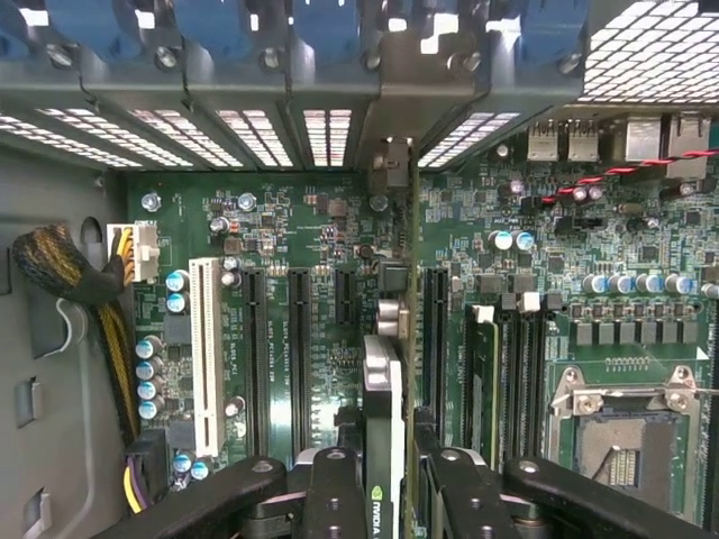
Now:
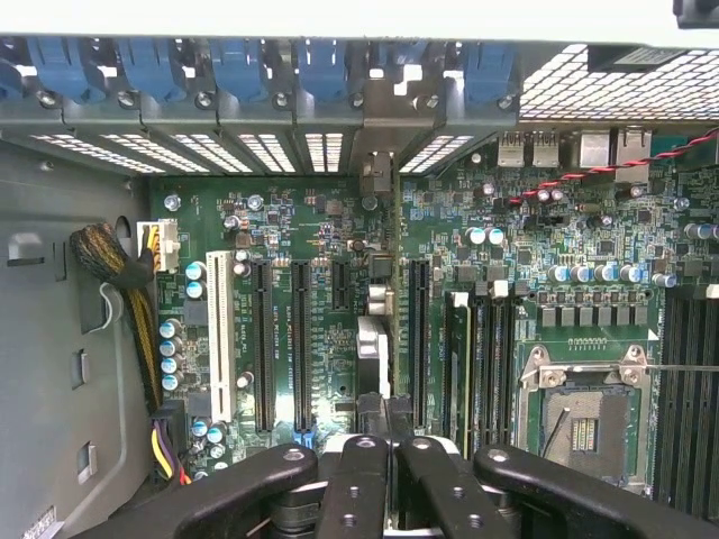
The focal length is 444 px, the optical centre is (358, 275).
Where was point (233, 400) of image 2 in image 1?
[220, 430]
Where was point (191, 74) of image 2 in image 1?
[149, 23]
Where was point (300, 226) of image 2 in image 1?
[299, 229]
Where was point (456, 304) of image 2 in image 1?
[480, 320]
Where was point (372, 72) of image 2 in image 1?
[392, 22]
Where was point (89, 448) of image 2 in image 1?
[41, 497]
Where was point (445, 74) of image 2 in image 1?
[488, 27]
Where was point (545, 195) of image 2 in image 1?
[582, 194]
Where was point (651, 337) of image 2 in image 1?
[699, 356]
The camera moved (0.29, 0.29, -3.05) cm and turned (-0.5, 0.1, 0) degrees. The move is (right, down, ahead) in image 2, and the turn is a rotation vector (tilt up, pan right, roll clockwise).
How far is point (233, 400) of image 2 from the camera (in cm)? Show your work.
Match in image 1: (220, 430)
Lens distortion: small
Without the rotation = (220, 430) rotated by (0.5, -0.1, 0) degrees = (220, 426)
Disparity in y = 426 - 400 = 26 px
Pixels from centre = 426 - 275 = 151 px
Depth = (focal length · move down - pixels from centre · move ahead) / disparity = (444 · 0.29 - 151 · (-3.05)) / 26 = (128.76 - (-460.55)) / 26 = 589.31 / 26 = 22.7 cm
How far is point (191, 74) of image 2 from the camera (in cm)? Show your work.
Match in image 1: (149, 23)
Lens distortion: small
Without the rotation = (149, 23) rotated by (0.5, -0.1, 0) degrees = (147, 18)
Disparity in y = 18 - 74 = -56 px
Pixels from centre = 18 - 275 = -257 px
Depth = (focal length · move down - pixels from centre · move ahead) / disparity = (444 · 0.29 - (-257) · (-3.05)) / (-56) = (128.76 - 783.85) / (-56) = -655.09 / (-56) = 11.7 cm
